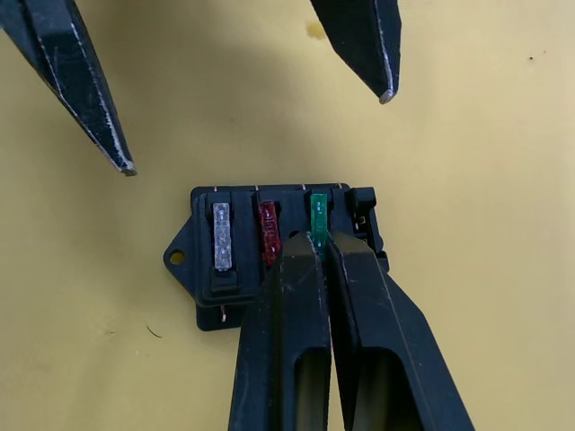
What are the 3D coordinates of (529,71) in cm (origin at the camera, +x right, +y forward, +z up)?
(14.3, 20.4, 8.4)

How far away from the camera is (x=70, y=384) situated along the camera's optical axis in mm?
110

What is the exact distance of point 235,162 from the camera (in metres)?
0.144

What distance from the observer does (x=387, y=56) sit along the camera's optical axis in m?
0.099

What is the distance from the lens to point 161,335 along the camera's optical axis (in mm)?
120

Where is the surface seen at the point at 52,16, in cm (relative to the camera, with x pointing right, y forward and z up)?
(-5.4, 8.0, 4.5)

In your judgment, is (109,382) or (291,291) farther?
(109,382)

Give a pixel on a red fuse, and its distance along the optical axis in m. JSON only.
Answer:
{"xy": [267, 233], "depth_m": 0.126}

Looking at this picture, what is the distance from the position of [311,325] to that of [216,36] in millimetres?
140

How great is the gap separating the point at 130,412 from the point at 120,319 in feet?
0.097

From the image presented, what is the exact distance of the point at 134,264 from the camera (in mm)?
124

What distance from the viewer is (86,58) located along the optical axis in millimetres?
82

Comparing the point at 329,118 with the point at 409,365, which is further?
the point at 329,118

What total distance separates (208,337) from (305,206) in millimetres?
59

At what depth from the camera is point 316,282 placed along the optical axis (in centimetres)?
7.0

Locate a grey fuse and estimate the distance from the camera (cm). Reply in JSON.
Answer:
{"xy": [221, 236], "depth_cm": 12.1}

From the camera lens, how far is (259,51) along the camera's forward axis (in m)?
0.159

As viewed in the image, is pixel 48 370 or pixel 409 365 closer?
pixel 409 365

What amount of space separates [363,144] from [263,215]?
2.52 inches
